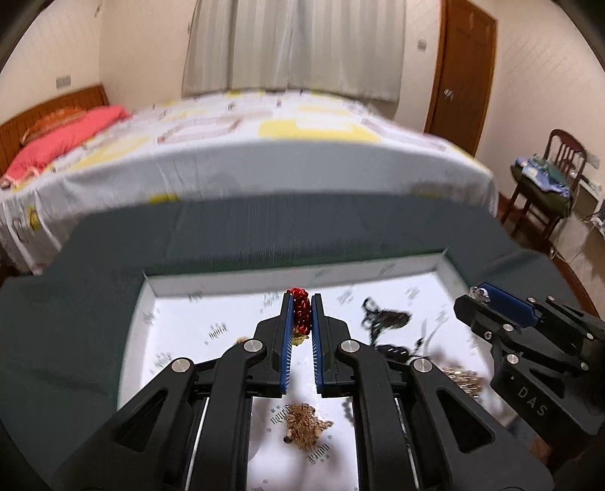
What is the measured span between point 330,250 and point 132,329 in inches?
9.58

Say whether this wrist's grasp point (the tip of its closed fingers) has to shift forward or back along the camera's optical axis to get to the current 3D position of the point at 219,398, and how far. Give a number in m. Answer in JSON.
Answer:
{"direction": "back", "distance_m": 0.082}

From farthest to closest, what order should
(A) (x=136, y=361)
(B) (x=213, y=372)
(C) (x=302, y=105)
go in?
(C) (x=302, y=105), (A) (x=136, y=361), (B) (x=213, y=372)

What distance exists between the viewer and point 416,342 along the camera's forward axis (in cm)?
18.5

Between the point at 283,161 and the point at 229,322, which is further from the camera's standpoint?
the point at 283,161

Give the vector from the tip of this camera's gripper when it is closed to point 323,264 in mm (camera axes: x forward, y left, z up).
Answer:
(87, -19, 16)

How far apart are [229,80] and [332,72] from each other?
29.32 inches

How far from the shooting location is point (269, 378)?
0.063m

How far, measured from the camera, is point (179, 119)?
0.678 metres

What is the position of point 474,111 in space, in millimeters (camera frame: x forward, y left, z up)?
(1592, -1740, 1352)

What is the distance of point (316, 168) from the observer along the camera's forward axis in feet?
1.364

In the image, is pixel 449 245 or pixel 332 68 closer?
pixel 449 245

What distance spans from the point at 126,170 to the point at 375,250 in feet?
1.631

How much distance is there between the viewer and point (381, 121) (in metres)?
0.721

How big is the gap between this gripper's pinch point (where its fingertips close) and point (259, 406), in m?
0.092

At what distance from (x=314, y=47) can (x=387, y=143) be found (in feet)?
4.624

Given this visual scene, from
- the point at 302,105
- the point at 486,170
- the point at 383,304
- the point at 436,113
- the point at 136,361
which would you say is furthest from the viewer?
the point at 436,113

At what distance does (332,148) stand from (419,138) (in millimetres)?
346

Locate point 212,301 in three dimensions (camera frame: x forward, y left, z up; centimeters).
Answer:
(21.0, 8.7, -5.5)

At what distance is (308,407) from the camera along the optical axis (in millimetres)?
137

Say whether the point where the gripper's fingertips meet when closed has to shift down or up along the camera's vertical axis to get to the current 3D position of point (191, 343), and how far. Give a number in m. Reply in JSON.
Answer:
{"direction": "down", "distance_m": 0.052}

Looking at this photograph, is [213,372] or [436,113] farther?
[436,113]

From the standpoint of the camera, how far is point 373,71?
4.436 ft

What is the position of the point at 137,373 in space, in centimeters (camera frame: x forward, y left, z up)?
(13.6, 13.9, -10.9)

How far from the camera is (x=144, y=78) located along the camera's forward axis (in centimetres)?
116.5

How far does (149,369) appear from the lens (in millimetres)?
146

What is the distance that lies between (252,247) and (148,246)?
6.27 inches
